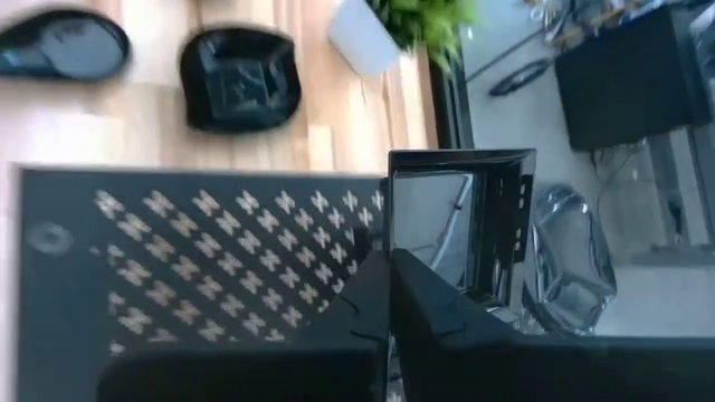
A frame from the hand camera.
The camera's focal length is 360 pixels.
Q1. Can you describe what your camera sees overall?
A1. I'm looking down at a wooden surface with a dark mat that has rows of pale markings on it, along with some glossy black items. An open black rectangular frame is near the middle, by the dark gripper parts at the bottom edge. Beyond the surface, on the right, are a pale floor, a shiny clear object and some dark equipment with cables.

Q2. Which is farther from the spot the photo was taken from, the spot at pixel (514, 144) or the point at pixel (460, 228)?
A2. the spot at pixel (514, 144)

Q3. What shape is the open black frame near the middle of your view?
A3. Rectangular

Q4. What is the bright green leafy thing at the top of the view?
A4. It's a plant in a white pot.

